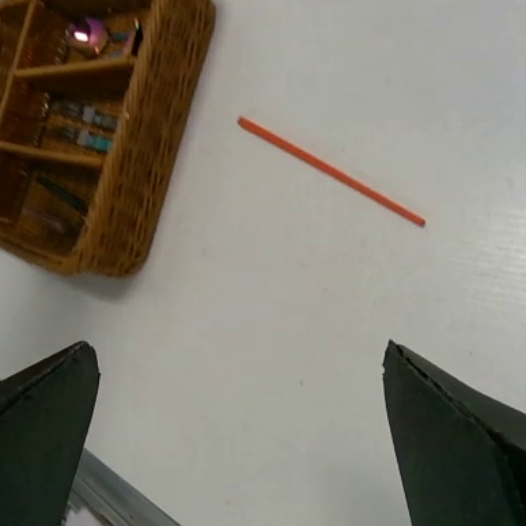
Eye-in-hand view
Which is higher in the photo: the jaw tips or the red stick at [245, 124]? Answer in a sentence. In the photo, the red stick at [245, 124] appears higher than the jaw tips.
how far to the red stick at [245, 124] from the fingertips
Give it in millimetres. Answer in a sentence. The red stick at [245, 124] is 313 mm away.
